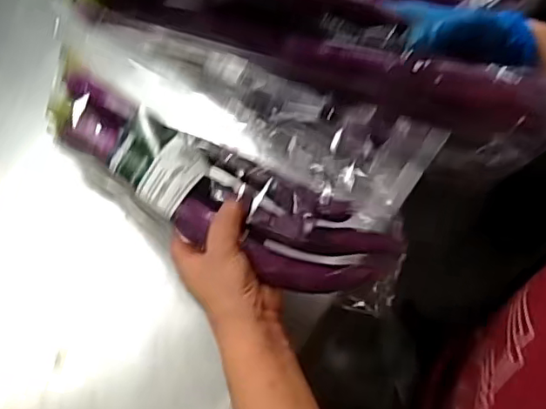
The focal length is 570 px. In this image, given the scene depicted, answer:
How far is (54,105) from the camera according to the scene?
1.706 feet

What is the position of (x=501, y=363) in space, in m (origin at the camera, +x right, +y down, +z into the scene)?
(0.130, 0.091, 0.327)

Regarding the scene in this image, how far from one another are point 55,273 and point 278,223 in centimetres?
27.9

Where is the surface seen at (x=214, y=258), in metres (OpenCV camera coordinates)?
(-0.043, 0.040, 0.424)

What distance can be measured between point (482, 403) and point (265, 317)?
0.160 m

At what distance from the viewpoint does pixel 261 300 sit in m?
0.420

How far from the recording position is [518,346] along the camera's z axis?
32.0 cm

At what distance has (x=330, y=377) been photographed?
1.177 m

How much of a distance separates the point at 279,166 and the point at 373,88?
24.8 centimetres

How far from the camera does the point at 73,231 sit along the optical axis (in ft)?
2.094

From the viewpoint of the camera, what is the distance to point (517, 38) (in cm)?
40.3

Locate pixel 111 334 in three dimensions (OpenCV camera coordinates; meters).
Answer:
(-0.157, 0.126, 0.556)

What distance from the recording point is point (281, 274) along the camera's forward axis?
0.445 m

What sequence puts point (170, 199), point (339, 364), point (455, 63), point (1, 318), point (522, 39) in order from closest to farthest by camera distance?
1. point (455, 63)
2. point (522, 39)
3. point (170, 199)
4. point (1, 318)
5. point (339, 364)

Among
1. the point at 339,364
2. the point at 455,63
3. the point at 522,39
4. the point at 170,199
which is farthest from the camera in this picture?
the point at 339,364

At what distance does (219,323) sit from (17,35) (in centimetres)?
49.2

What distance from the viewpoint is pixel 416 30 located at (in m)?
0.365

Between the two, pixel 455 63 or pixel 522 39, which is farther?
pixel 522 39

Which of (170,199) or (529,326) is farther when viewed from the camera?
(170,199)

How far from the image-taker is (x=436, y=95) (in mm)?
374

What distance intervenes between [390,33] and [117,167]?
0.247m

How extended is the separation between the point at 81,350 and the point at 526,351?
40.4 cm

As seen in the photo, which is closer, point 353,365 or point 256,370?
point 256,370
